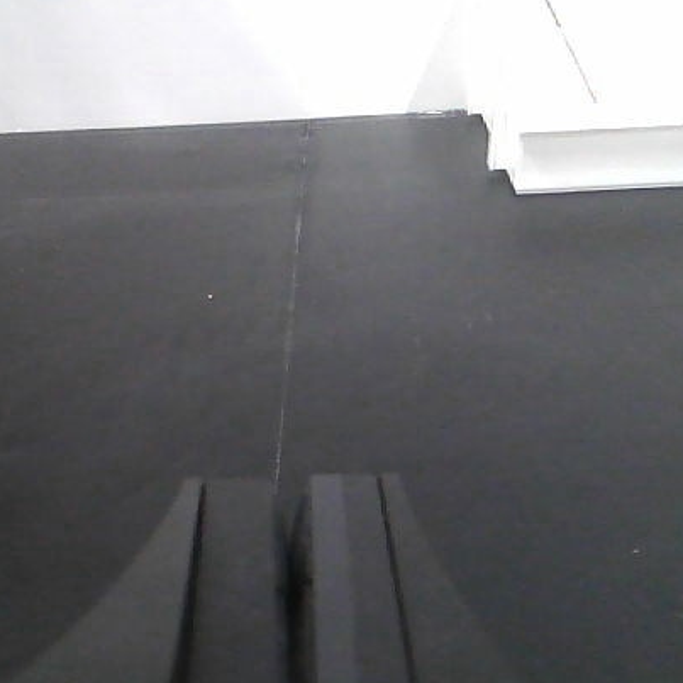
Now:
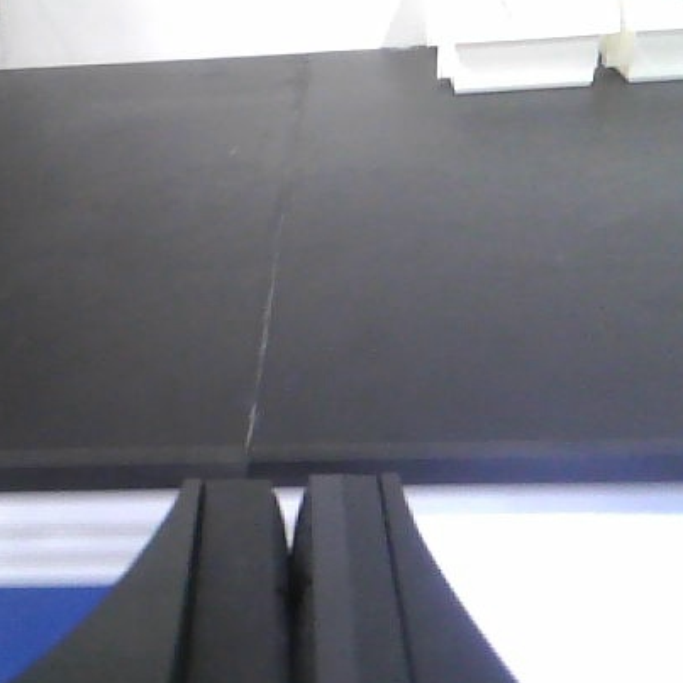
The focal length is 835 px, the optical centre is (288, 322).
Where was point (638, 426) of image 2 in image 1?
out of view
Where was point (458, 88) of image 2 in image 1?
[520, 188]
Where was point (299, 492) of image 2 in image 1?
out of view
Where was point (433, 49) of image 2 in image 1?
[477, 120]
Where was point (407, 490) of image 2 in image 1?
out of view
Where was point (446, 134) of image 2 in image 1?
[516, 274]
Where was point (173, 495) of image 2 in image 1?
out of view
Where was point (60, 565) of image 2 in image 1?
out of view
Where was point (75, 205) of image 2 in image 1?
out of view
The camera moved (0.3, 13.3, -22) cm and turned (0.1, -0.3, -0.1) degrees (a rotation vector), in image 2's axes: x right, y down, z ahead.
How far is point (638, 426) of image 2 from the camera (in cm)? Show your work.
Same point in image 1: out of view, so can't triangulate
Estimated depth: about 37.2 cm
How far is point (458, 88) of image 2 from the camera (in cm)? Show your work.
Same point in image 1: (520, 188)
Lens distortion: small
Corrected for the turn = (520, 188) rotated by (-0.1, 0.3, 0.1) degrees = (525, 190)
Disparity in y = 190 - 88 = 102 px
Pixels from centre = 190 - 322 = -132 px
Depth = (focal length * move down - pixels from centre * move ahead) / disparity = (835 * 13.3 - (-132) * (-22)) / 102 = (11105.5 - 2904) / 102 = 8201.5 / 102 = 80.4 cm
